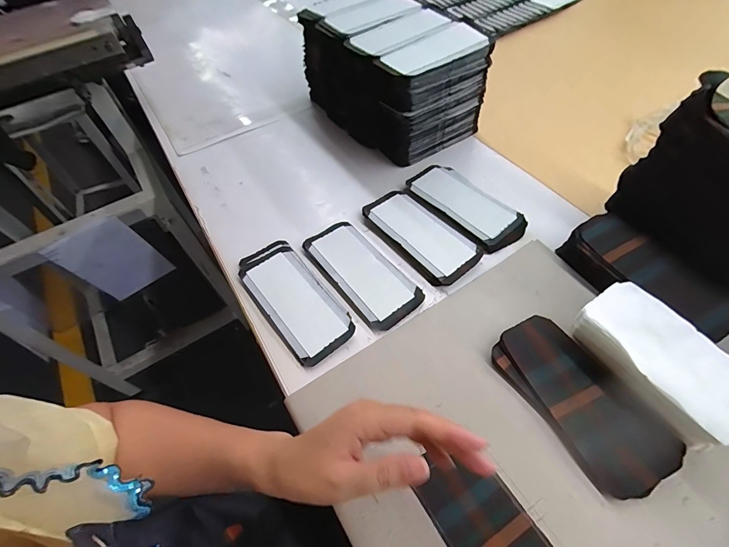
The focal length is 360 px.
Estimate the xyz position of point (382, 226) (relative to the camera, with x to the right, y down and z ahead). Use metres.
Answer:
(0.024, -0.064, 0.488)

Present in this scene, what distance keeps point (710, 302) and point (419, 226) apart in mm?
313

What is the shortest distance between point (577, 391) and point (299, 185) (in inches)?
17.87

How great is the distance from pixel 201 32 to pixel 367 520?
118.4cm

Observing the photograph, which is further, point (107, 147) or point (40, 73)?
point (107, 147)

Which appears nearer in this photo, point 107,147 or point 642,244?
point 642,244

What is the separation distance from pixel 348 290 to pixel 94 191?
1.384 m

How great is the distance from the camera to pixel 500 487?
31.4cm

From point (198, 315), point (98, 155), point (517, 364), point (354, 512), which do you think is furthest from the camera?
point (98, 155)

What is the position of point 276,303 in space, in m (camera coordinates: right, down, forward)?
(-0.106, 0.036, 0.428)

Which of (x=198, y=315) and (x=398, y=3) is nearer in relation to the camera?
(x=398, y=3)

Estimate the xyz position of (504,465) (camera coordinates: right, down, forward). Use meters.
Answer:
(0.127, 0.175, 0.326)

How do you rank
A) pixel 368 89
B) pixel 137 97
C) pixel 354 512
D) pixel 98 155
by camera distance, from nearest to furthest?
1. pixel 354 512
2. pixel 368 89
3. pixel 137 97
4. pixel 98 155

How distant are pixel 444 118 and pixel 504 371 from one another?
1.249 feet

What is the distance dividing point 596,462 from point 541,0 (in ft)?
3.340

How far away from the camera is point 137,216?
70.7 centimetres

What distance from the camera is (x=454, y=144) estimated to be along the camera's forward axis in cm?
59.7

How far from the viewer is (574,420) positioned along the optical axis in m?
0.334

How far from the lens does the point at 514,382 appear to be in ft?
1.186

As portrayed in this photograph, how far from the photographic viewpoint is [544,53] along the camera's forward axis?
684mm

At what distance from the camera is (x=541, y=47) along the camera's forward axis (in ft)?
2.300

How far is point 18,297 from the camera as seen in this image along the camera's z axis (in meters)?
0.697

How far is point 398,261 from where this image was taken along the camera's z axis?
460mm
